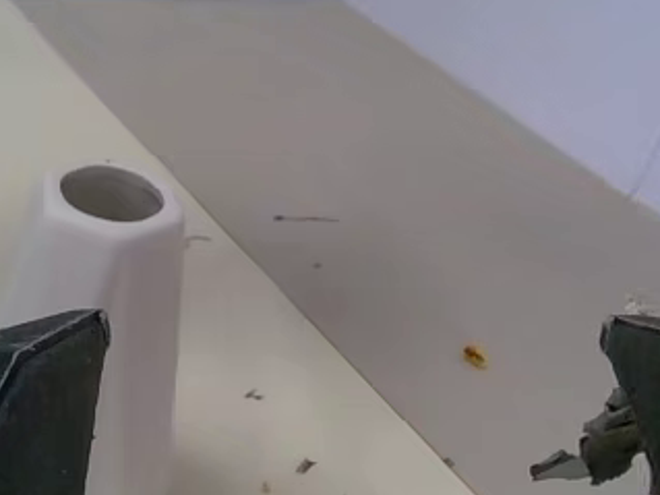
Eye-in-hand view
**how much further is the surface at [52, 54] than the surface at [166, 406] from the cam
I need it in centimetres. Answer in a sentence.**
That's about 36.6 centimeters.

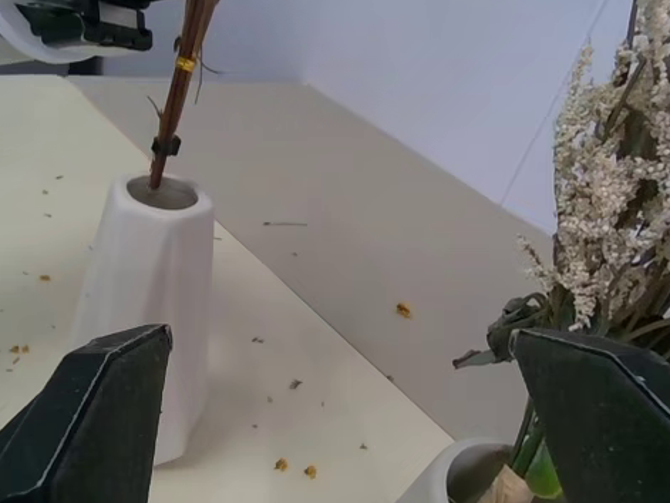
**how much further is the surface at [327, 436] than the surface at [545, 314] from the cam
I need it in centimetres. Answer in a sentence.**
That's about 16.4 centimeters.

